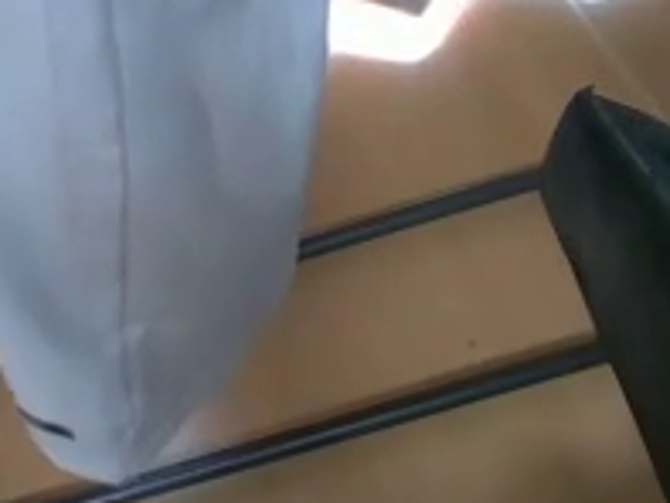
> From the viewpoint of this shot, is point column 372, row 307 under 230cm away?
yes
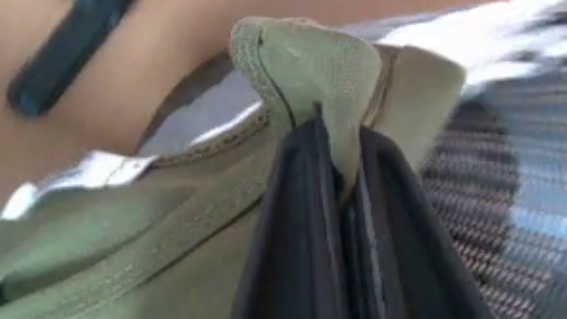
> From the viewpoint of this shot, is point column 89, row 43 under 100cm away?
yes
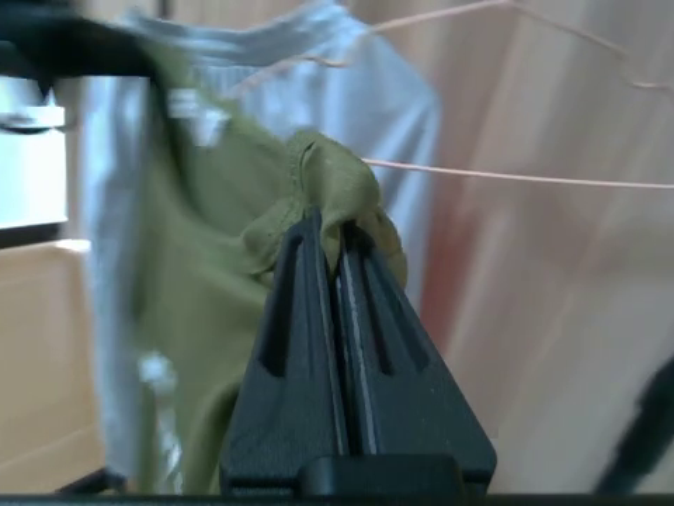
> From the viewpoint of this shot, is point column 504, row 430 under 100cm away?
yes
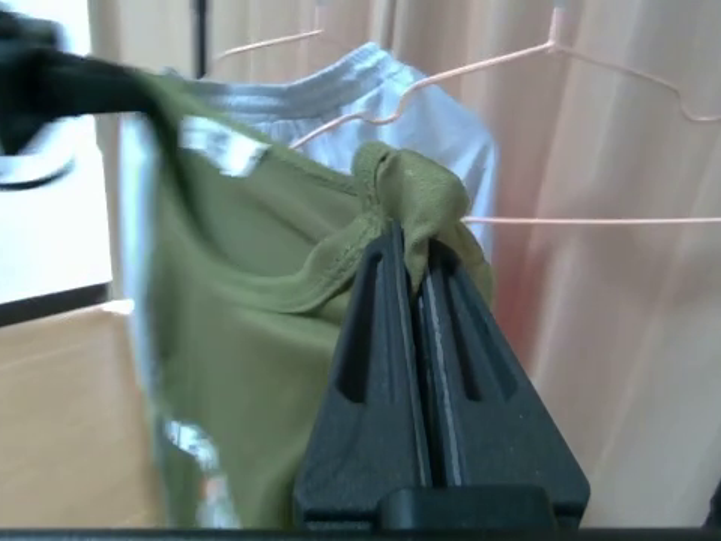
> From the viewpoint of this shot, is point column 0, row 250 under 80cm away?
no
